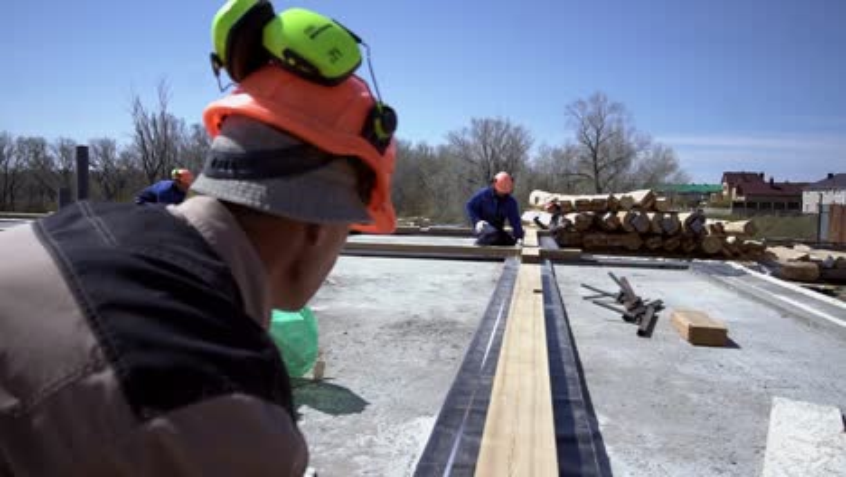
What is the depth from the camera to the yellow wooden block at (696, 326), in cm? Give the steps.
Edges: (673, 325), (728, 330)
Actual size across the line of sight ~ 38.1 cm
Apparent size = sqrt((728 - 673)**2 + (330 - 325)**2) = 55 px
Focal length ~ 630 px
Depth = focal length * actual size / apparent size = 630 * 38.1 / 55 = 436.4 cm
